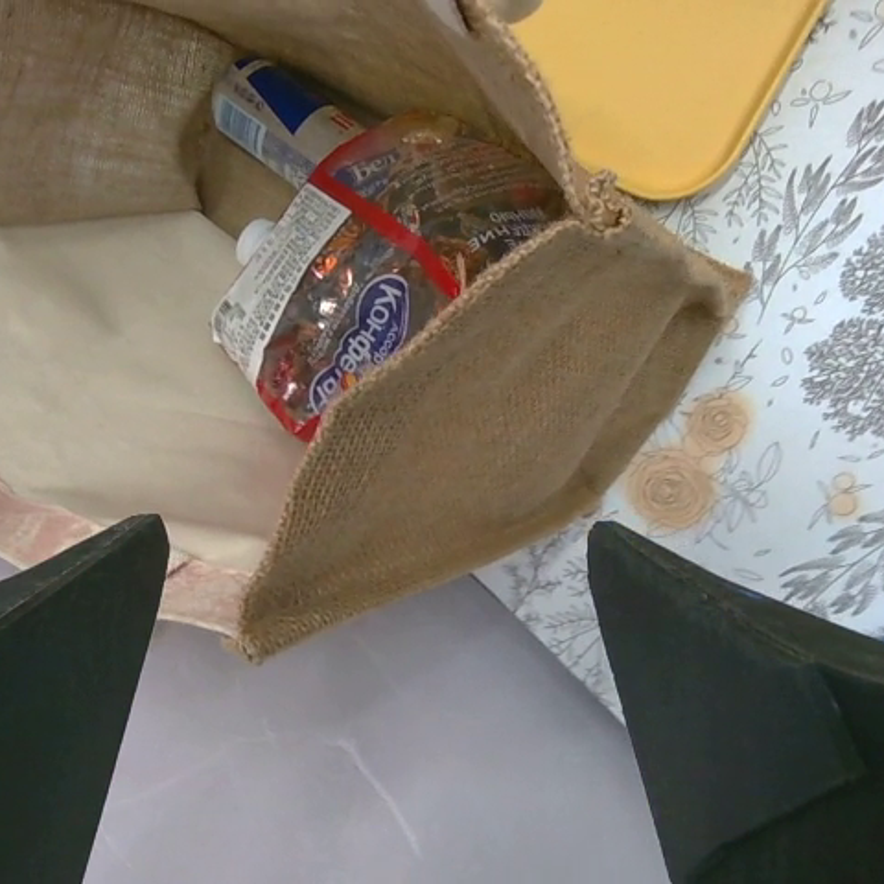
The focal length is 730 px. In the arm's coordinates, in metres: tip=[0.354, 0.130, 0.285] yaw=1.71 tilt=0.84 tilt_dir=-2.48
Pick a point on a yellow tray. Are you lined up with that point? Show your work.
Yellow tray: at (663, 83)
Spot straight below the gripper: (549, 446)
Offset right in the image ≈ 0.009 m
Offset up in the image ≈ 0.156 m
Image right, in the arm's axes = (cos(yaw), sin(yaw)) = (cos(1.71), sin(1.71)) = (-0.139, 0.990)
Image up, in the arm's axes = (-sin(yaw), cos(yaw)) = (-0.990, -0.139)
Move = offset right × image right + offset up × image up = 0.009 × (-0.139, 0.990) + 0.156 × (-0.990, -0.139) = (-0.156, -0.013) m
New position = tip + move = (0.354, 0.130) + (-0.156, -0.013) = (0.198, 0.117) m
Distance to move = √((-0.156)² + (-0.013)²) = 0.157 m
Lined up (within 0.02 m)? 0.157 ≥ 0.02, so no
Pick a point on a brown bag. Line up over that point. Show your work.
Brown bag: at (30, 369)
Spot straight below the gripper: (549, 446)
Offset right in the image ≈ -0.255 m
Offset up in the image ≈ 0.019 m
Image right, in the arm's axes = (cos(yaw), sin(yaw)) = (cos(1.71), sin(1.71)) = (-0.139, 0.990)
Image up, in the arm's axes = (-sin(yaw), cos(yaw)) = (-0.990, -0.139)
Move = offset right × image right + offset up × image up = -0.255 × (-0.139, 0.990) + 0.019 × (-0.990, -0.139) = (0.017, -0.255) m
New position = tip + move = (0.354, 0.130) + (0.017, -0.255) = (0.371, -0.125) m
Distance to move = √(0.017² + (-0.255)²) = 0.256 m
Already lined up (within 0.02 m)? 0.256 ≥ 0.02, so no
